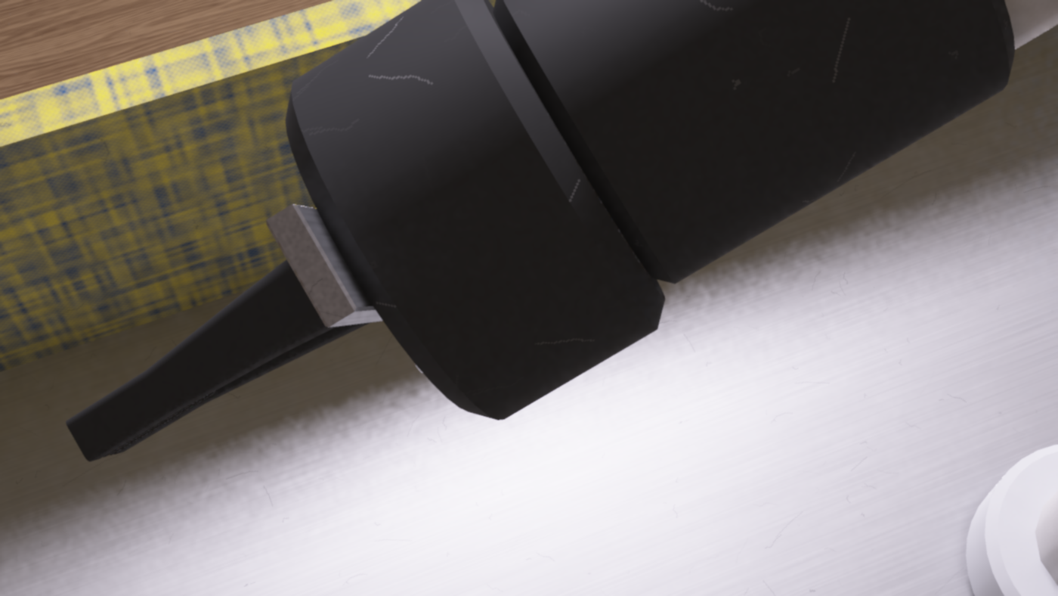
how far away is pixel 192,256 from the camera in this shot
63.6 cm
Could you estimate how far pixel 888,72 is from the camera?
24.6 cm
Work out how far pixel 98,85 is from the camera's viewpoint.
54.0 cm
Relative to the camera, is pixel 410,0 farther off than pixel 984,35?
yes
